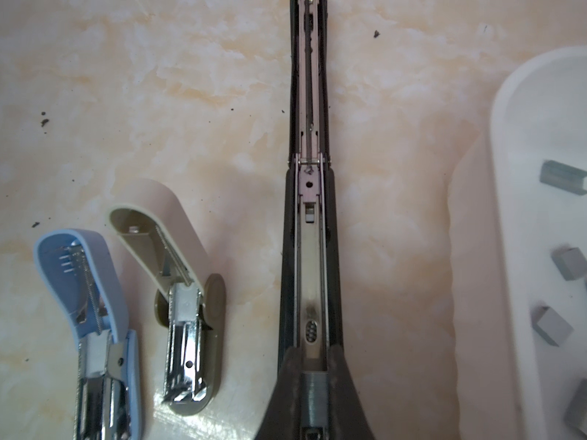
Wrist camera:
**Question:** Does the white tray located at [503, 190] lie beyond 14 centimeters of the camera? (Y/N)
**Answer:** N

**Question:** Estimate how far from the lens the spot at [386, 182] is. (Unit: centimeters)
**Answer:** 16.0 centimeters

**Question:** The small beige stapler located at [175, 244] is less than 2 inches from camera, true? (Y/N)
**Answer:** N

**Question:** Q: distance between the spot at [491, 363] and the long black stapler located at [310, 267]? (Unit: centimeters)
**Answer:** 8.1 centimeters

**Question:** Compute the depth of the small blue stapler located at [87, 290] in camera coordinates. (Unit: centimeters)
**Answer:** 13.8 centimeters

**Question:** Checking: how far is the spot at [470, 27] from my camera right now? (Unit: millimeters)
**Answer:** 190 millimeters

